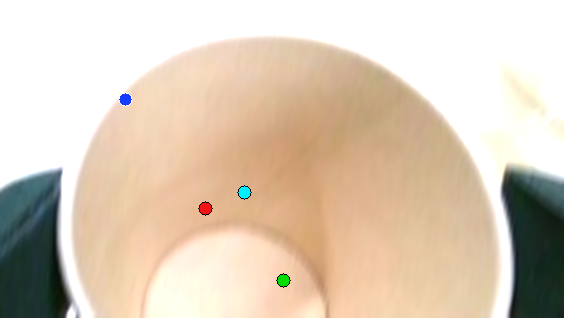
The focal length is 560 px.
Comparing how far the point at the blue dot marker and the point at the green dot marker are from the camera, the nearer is the point at the blue dot marker.
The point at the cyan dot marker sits 15.4 cm from the camera.
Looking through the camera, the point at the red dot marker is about 15.7 cm away.
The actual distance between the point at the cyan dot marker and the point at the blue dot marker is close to 6.7 cm.
